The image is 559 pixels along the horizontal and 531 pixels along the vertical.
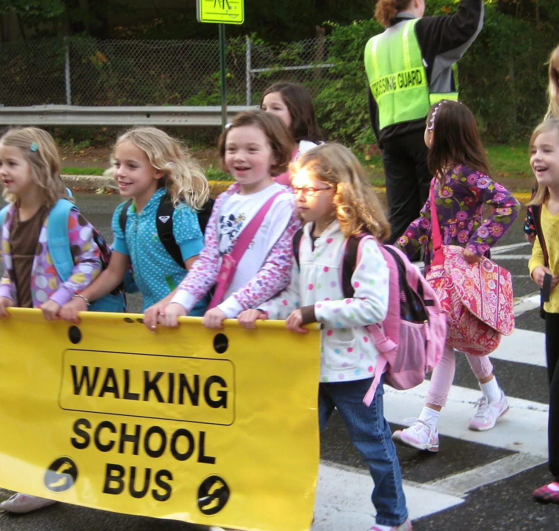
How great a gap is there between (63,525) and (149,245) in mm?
1210

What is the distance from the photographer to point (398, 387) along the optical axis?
11.8ft

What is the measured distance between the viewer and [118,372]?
383cm

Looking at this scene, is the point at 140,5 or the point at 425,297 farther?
the point at 140,5

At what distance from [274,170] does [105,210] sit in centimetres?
914

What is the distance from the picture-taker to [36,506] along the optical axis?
3970 mm

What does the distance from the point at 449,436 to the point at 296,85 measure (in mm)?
2112

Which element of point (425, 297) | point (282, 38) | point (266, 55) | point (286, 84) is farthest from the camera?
point (282, 38)

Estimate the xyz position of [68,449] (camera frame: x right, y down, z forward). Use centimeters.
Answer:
(-88, 77, 391)

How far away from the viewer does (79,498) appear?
12.6 ft

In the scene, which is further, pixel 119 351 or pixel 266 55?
pixel 266 55

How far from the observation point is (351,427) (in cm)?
351

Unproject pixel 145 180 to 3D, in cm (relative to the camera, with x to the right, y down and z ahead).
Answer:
(-58, -37, 409)

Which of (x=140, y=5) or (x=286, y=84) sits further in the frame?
(x=140, y=5)

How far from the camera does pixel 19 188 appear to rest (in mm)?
4180

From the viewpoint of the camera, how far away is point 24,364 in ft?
13.3

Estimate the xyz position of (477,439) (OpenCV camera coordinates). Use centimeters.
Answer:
(100, 88, 472)

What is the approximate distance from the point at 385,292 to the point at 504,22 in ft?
51.1

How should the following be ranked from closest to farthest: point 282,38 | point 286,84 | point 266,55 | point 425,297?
point 425,297 → point 286,84 → point 266,55 → point 282,38

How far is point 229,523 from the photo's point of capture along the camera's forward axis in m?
3.52

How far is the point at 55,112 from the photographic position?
60.0 ft

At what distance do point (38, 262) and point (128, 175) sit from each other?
0.57m

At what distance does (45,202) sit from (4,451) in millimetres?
1104
